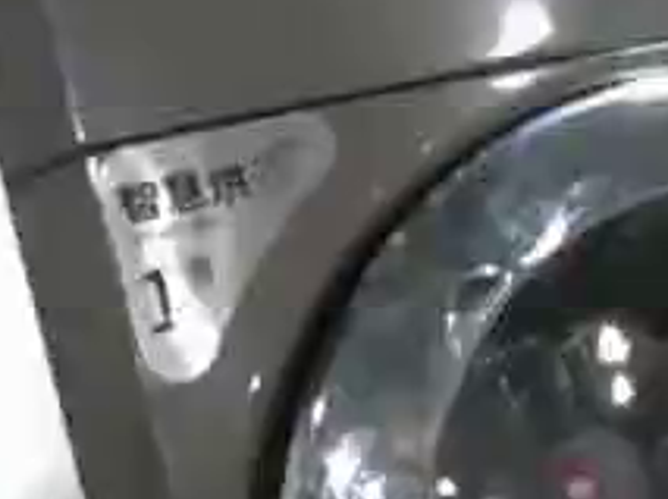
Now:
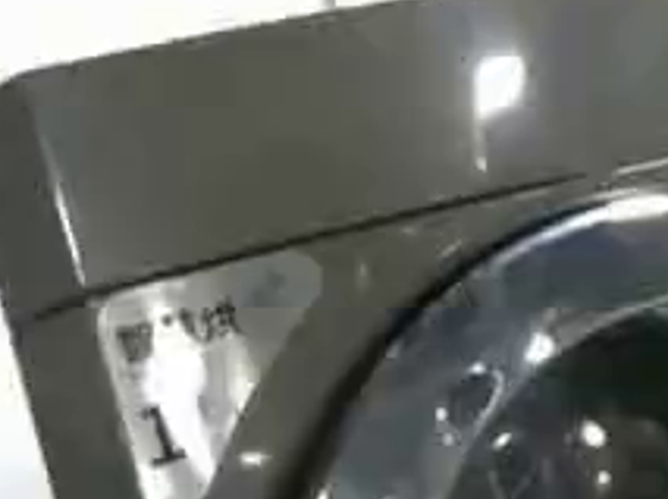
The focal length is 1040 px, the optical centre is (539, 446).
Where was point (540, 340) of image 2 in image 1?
[558, 224]
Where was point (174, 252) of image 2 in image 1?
[183, 107]
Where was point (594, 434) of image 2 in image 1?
[613, 327]
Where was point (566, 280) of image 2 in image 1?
[588, 160]
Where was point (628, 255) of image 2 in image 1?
[654, 135]
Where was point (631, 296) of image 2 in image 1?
[656, 179]
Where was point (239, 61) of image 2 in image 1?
out of view
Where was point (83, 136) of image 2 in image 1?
out of view
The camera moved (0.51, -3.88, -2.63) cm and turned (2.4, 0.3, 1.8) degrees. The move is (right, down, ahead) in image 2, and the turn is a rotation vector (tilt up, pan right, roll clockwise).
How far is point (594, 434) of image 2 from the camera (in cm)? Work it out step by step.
Same point in image 1: (613, 327)
Lens distortion: small
With the camera's turn undone = (613, 327) rotated by (-2.4, -0.3, -1.8) degrees = (604, 369)
Shift in y = 369 - 434 = -65 px
Pixels from centre = 369 - 446 = -77 px
Depth = (focal length * move down - pixels from centre * move ahead) / shift = (1040 * (-3.88) - (-77) * (-2.63)) / (-65) = (-4035.2 - 202.51) / (-65) = -4237.71 / (-65) = 65.2 cm
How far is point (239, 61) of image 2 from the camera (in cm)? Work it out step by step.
Same point in image 1: out of view, so can't triangulate
Estimated depth ~ 59.0 cm
